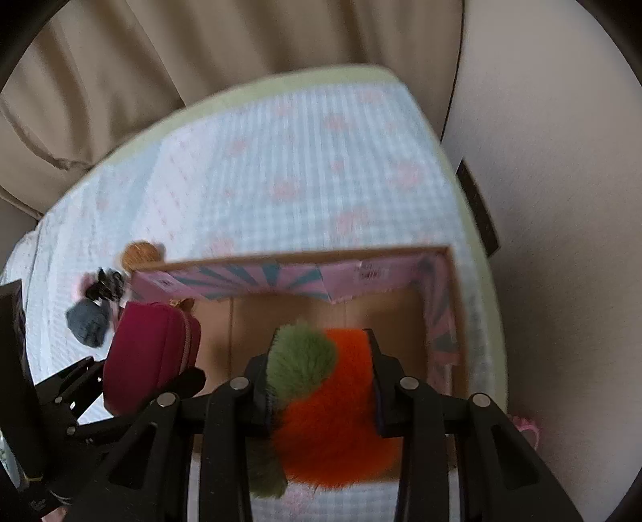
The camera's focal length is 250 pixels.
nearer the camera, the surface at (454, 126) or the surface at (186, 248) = surface at (186, 248)
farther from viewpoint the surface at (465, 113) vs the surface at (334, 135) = surface at (465, 113)
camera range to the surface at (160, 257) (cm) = 32.8
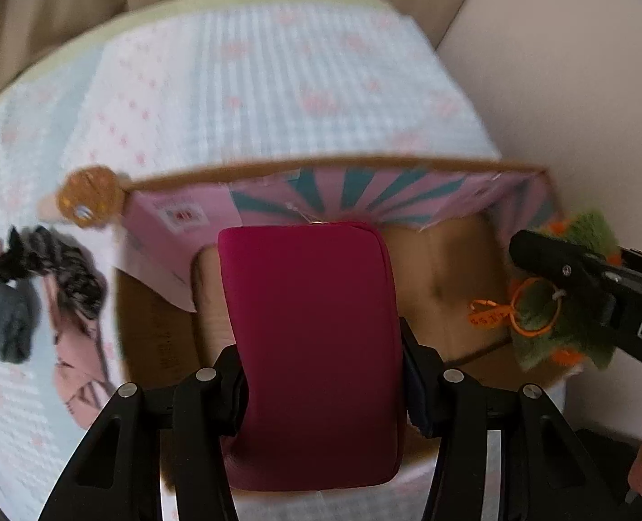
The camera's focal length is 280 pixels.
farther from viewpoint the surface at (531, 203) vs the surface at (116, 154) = surface at (116, 154)
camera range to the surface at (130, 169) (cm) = 22.4
